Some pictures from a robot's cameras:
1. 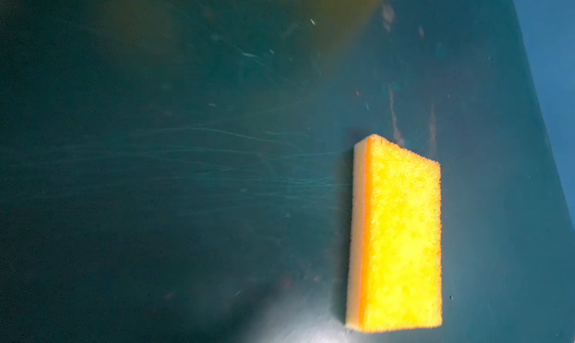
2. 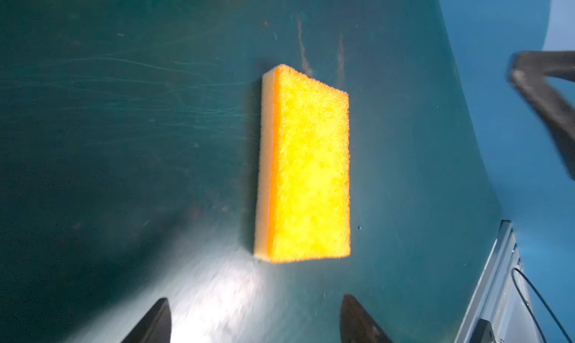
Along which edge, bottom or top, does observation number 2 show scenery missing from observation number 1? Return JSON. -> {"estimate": "bottom"}
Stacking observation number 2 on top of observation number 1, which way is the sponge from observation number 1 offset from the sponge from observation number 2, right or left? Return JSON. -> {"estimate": "right"}
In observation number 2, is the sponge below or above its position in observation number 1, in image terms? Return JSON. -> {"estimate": "above"}
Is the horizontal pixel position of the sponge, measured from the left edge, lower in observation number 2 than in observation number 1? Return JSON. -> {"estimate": "yes"}
